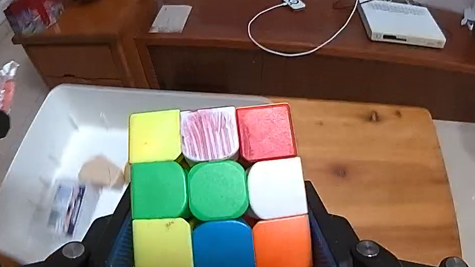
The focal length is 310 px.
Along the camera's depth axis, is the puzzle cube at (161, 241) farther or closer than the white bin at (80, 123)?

closer

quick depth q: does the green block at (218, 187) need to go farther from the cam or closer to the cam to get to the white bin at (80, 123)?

farther

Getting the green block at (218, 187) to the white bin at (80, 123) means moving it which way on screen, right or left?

left

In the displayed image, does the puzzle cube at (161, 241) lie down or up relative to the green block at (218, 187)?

down

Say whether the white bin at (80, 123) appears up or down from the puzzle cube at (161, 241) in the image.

up

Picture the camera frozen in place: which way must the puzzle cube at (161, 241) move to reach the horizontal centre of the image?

right

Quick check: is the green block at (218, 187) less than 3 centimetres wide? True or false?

true

